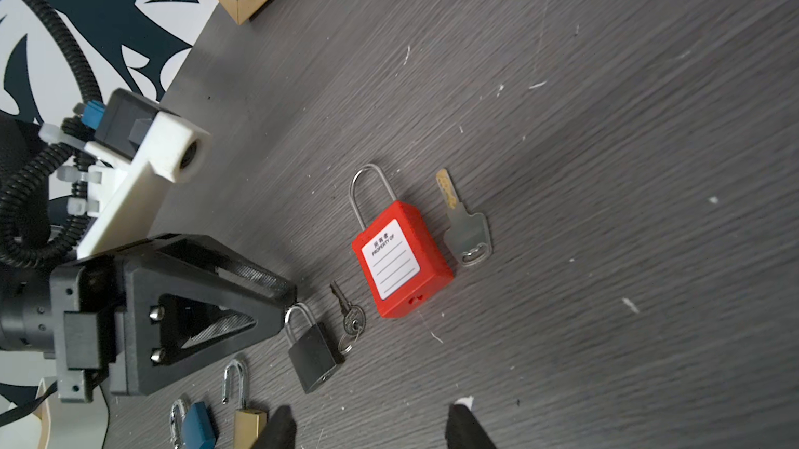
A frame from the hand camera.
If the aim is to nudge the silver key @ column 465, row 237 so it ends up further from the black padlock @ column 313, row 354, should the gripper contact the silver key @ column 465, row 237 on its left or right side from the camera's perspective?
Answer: left
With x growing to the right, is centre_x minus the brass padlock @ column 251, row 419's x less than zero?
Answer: no
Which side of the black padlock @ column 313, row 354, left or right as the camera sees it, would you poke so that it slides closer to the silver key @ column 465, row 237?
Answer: left
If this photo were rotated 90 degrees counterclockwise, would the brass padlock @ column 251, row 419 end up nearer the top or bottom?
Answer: bottom
